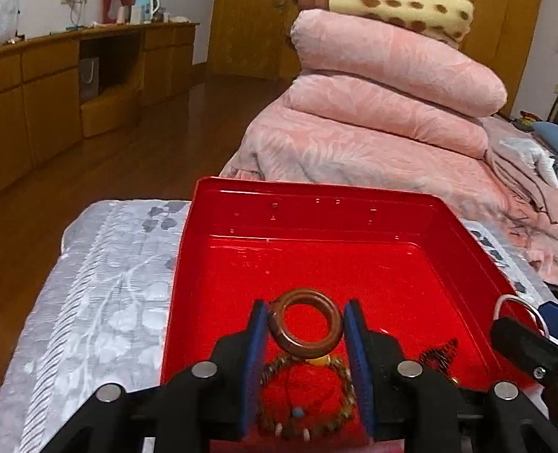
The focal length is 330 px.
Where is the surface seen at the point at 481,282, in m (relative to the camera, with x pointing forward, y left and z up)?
(0.244, -0.178, -0.050)

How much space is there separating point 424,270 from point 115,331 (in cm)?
30.1

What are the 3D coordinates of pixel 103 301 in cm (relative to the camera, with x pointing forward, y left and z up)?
(23.3, 14.4, -6.1)

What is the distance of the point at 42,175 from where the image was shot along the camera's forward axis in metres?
1.22

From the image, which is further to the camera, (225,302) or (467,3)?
(467,3)

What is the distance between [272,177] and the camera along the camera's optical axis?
74.7 centimetres

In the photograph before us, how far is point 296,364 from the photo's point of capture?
21.2cm

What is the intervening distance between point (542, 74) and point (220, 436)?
351.2 cm

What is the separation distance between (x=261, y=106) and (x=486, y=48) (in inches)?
93.05

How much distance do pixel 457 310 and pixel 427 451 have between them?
0.898 ft

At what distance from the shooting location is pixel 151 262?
0.28 m

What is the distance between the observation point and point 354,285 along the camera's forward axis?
0.29 metres

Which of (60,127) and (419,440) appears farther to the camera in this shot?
(60,127)

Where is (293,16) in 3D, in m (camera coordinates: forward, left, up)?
(3.090, -0.117, 2.352)

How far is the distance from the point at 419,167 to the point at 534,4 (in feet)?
10.99

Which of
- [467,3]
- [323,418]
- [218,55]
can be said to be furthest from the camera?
[218,55]

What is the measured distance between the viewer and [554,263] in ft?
2.28

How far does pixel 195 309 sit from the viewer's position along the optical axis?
0.24 metres

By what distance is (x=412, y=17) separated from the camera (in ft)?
2.35

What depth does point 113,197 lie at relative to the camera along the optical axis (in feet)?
3.93

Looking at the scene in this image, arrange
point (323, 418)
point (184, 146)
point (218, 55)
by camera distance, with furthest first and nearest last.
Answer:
point (218, 55) → point (184, 146) → point (323, 418)

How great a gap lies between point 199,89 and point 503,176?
2653mm

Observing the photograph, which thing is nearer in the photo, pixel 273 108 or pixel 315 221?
pixel 315 221
